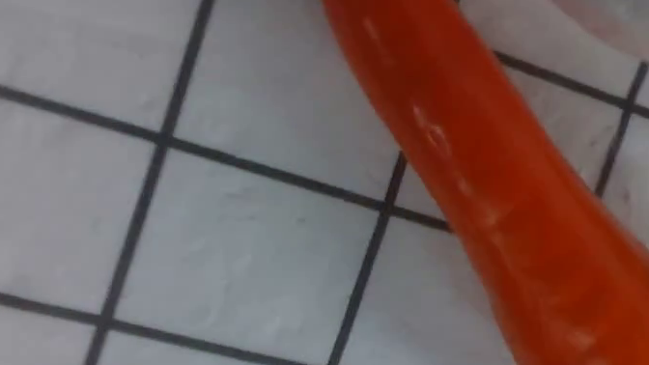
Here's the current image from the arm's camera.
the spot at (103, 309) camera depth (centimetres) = 19.2
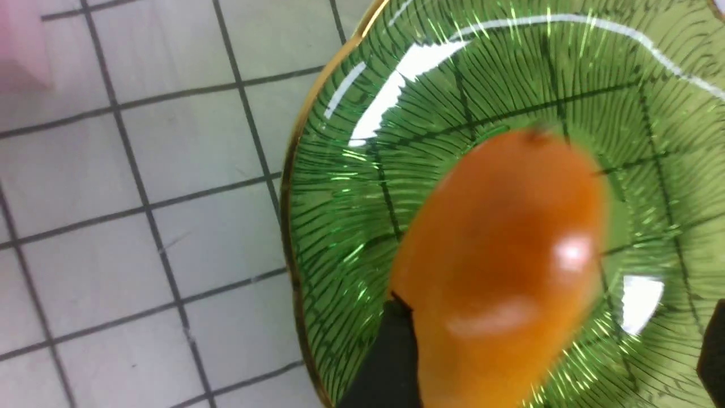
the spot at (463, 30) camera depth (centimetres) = 21.7
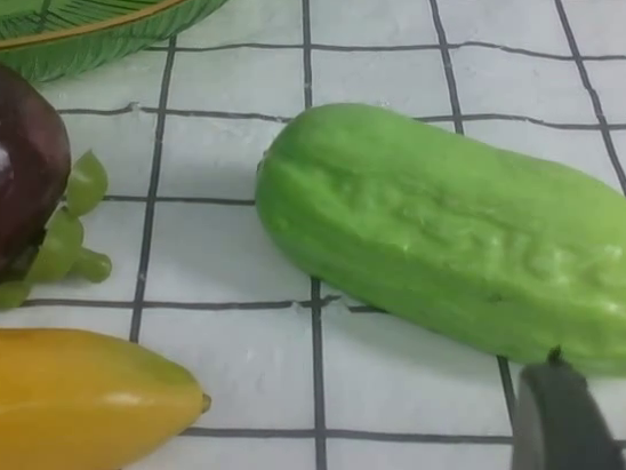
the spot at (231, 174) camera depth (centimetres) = 31.7
